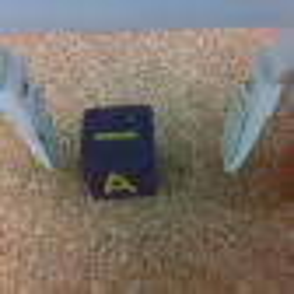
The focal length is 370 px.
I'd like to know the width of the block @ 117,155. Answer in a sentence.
To grasp the block @ 117,155, the gripper must open about 3.2 centimeters.
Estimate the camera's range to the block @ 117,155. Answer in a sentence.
Looking through the camera, the block @ 117,155 is about 16.8 centimeters away.
